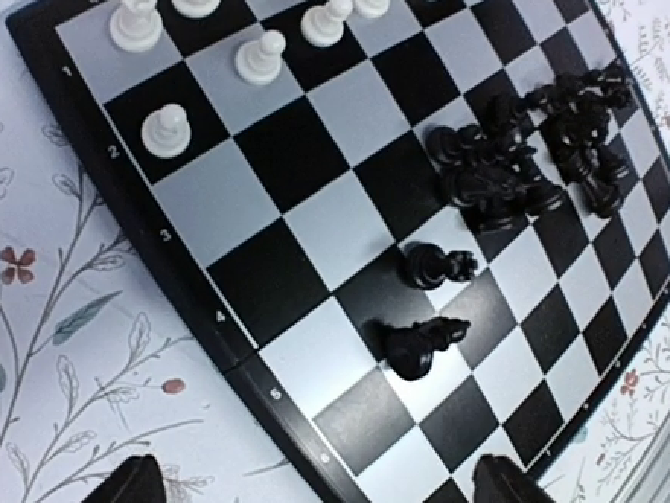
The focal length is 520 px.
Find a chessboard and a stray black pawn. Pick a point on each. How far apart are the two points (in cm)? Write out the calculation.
Chessboard: at (276, 232), depth ≈ 17.4 cm
Stray black pawn: at (431, 265), depth ≈ 18.5 cm
Offset across the image ≈ 5.7 cm
Depth offset = 18.5 − 17.4 = 1.1 cm
Straight-line distance = √(offset across the image² + depth offset²) = √(5.7² + 1.1²) = 5.8 cm
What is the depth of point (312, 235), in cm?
17.8
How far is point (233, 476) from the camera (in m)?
0.18
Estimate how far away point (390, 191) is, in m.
0.19
